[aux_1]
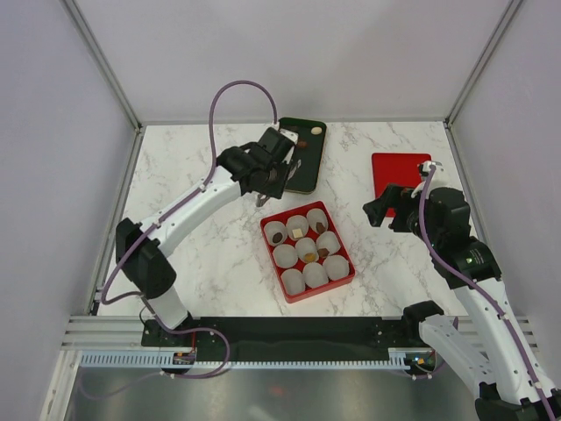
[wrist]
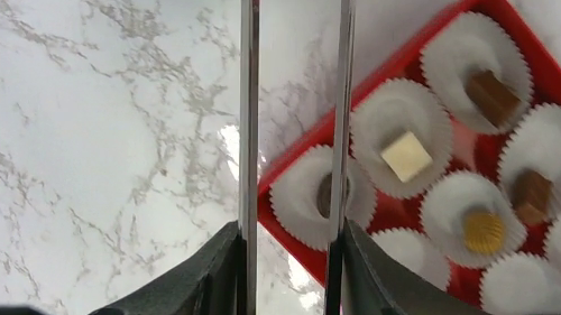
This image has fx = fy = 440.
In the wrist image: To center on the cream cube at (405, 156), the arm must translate right.
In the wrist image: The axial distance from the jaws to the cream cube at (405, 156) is 0.130 metres.
